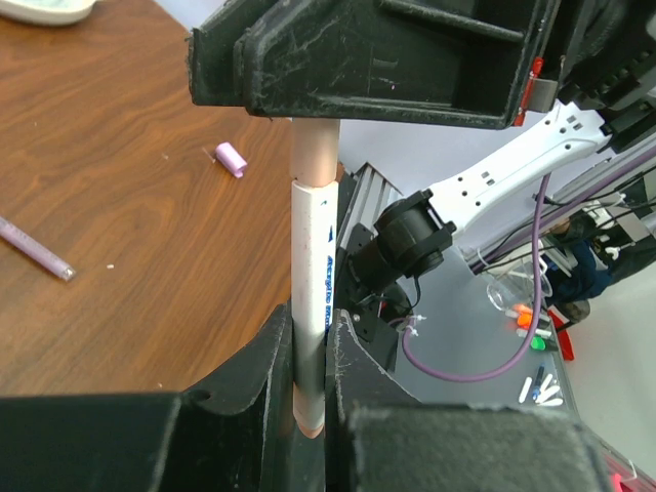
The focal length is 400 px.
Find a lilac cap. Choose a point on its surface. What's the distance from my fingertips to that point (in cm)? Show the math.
Where the fingertips would meet: at (312, 315), depth ≈ 14.8 cm
Lilac cap: at (231, 160), depth ≈ 50.2 cm
Ahead = object depth - fingertip depth = 50.2 - 14.8 = 35.4 cm
Right of the fingertips ≈ -12.2 cm
Down from the fingertips ≈ -13.6 cm
Total distance = √(ahead² + right² + down²) = √(35.4² + (-12.2)² + (-13.6)²) = 39.8 cm
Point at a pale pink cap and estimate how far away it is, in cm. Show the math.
Position in the image: (313, 154)
Opposite edges: (291, 151), (337, 154)
Span in pixels = √((337 - 291)² + (154 - 151)²) = 46 px
Physical span ≈ 1.2 cm
Depth = focal length · physical span / span in pixels = 400 · 1.2 / 46 = 10.4 cm
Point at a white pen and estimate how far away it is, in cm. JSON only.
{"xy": [313, 257], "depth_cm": 10.8}
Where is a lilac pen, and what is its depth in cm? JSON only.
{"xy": [36, 249], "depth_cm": 30.2}
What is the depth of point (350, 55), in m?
0.082
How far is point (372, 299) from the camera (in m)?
0.514
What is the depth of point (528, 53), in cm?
10.6
